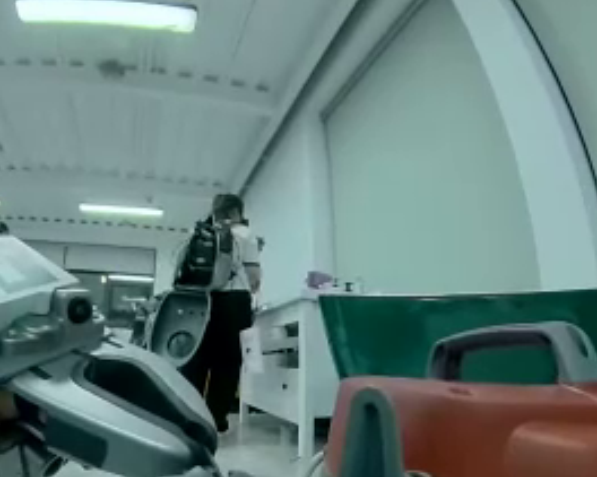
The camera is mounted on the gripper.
- farther from viewpoint the surface at (453, 170) vs the surface at (139, 93): The surface at (139, 93)
- the surface at (132, 224) z distance from camera: 15.3 feet
- the surface at (150, 44) distance from viewpoint: 8.2 feet
- camera proximity the surface at (295, 163) vs the surface at (71, 358): The surface at (71, 358)
- the surface at (225, 87) z-depth: 10.0 feet
- distance between the surface at (453, 170) and the surface at (295, 163): 5.3 feet
